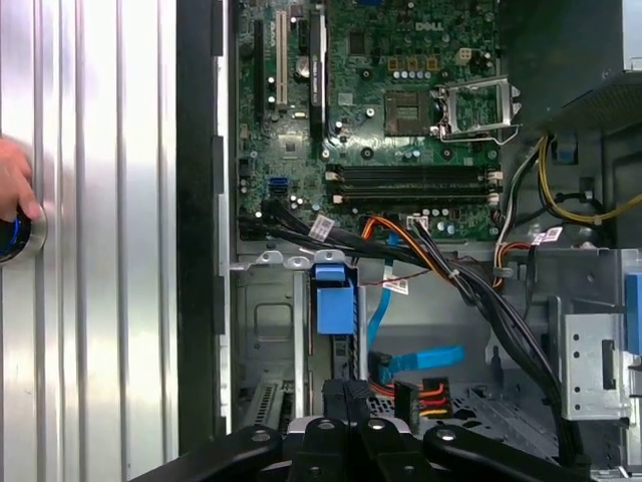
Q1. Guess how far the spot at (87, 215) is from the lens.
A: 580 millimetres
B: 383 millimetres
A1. B

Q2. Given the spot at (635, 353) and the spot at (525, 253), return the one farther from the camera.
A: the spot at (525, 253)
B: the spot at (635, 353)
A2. A

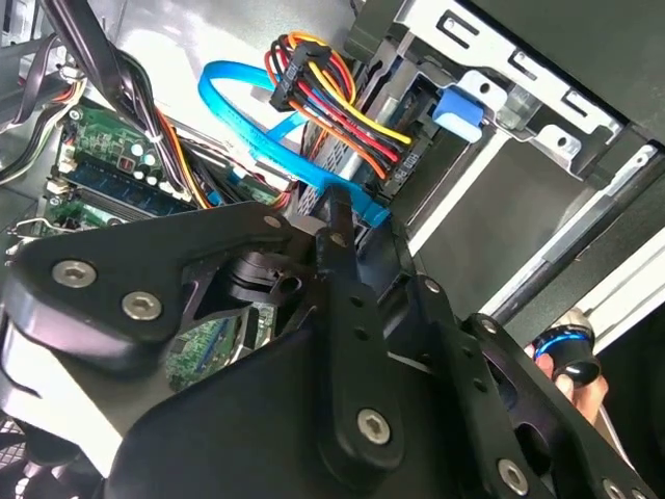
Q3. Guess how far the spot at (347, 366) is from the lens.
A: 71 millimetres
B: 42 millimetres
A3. A

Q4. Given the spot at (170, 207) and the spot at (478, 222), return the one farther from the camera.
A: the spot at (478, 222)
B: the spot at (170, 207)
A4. B

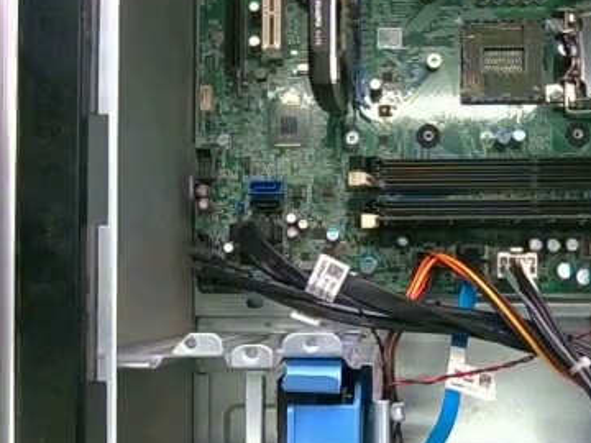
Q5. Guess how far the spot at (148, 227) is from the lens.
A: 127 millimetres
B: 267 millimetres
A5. B

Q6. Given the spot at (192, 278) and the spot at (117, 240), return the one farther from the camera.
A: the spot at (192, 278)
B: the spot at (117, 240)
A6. A

